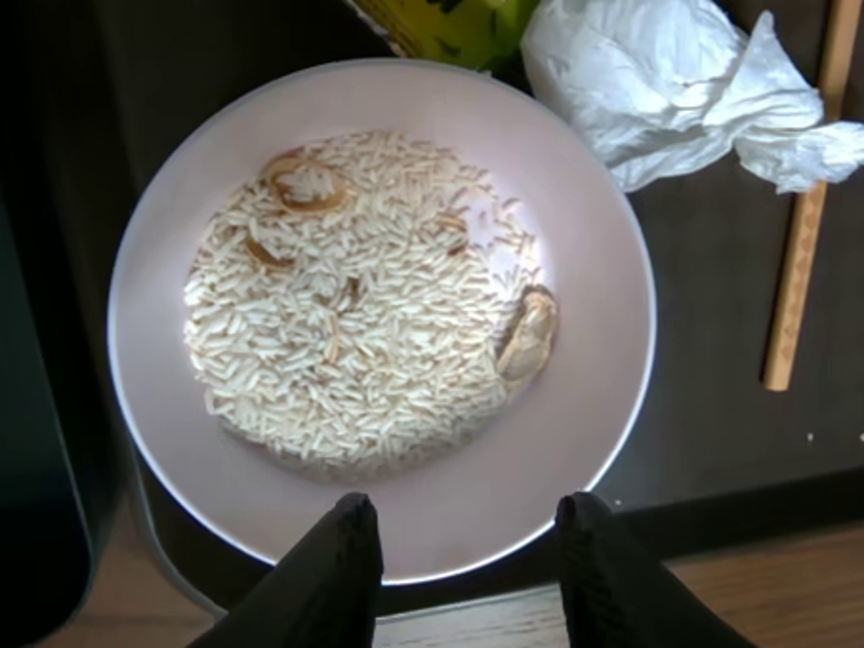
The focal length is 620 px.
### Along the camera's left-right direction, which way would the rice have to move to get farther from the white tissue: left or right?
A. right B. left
B

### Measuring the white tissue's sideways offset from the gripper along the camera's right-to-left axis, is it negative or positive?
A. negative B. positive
A

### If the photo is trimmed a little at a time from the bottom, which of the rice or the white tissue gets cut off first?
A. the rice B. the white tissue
A

